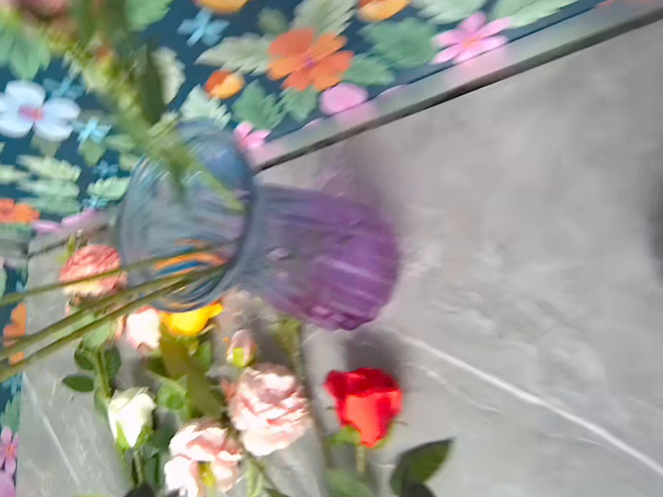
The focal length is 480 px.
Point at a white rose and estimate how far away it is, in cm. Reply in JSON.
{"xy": [131, 408], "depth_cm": 49.7}
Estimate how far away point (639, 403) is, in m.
0.308
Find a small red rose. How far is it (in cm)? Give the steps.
Pixel: (367, 393)
Edges: (340, 421), (388, 375)
Size in the image = sqrt((388 - 340)^2 + (421 - 375)^2) = 66 px
Actual size ≈ 4.9 cm
Distance from the camera = focal length * actual size / size in the image = 480 * 4.9 / 66 = 35.6 cm
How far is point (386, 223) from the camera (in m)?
0.424
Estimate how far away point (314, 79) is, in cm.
43.8
